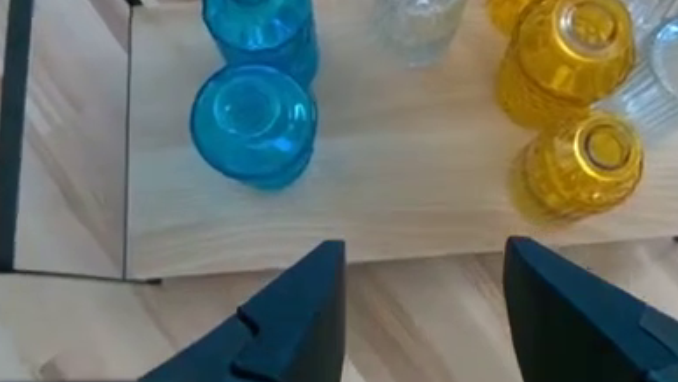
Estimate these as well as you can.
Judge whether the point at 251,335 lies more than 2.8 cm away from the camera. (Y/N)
Y.

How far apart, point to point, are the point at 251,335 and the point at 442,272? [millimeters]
365 mm.

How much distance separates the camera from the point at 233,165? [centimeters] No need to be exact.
31 cm.

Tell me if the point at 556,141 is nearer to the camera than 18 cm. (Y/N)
N.

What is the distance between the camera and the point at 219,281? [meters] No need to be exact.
0.42 m.

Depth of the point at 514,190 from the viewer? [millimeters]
384 mm.

